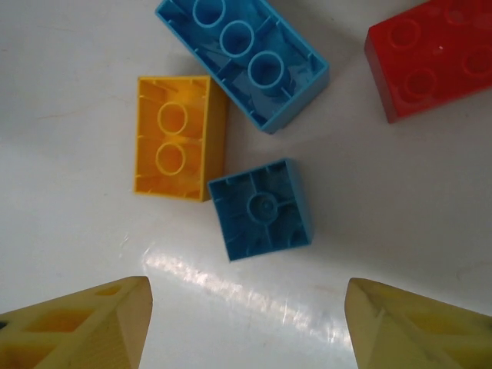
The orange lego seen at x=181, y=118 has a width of 1.4 in.
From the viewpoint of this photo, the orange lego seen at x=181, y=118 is 4.8 in away.
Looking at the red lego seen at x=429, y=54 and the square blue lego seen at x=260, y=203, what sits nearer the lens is the red lego.
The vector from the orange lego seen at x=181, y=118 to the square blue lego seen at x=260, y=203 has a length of 1.8 in.
